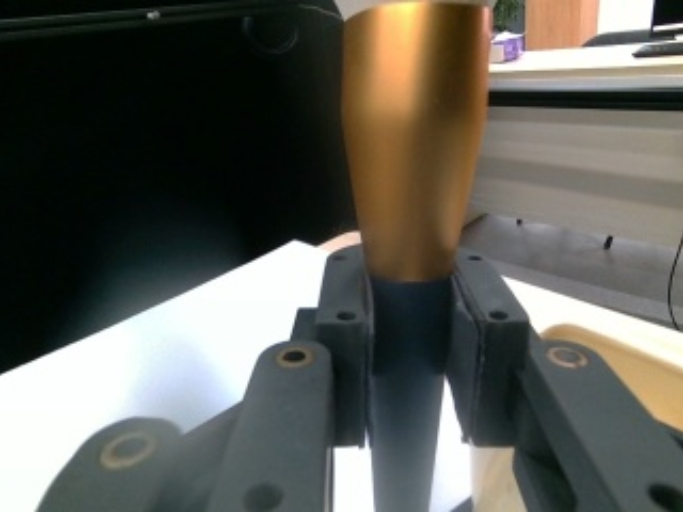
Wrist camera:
From where the picture was taken, the large brush at (410, 137) is about 76 millimeters away.
From where the picture was taken, pixel (615, 327) is about 393 millimeters away.
Measured in 3D, the distance from the large brush at (410, 137) to pixel (274, 90) is 1435 millimeters.
The estimated depth of pixel (248, 197) from the camera is 1411 millimeters.
From where the picture was taken, pixel (645, 485) is about 45 millimeters away.
The picture puts pixel (274, 90) at a depth of 1412 millimeters.
Ranking pixel (515, 269) and pixel (596, 325) by depth, the farther comes out as pixel (515, 269).
The distance between the lens and pixel (193, 225) is 1303 millimeters.
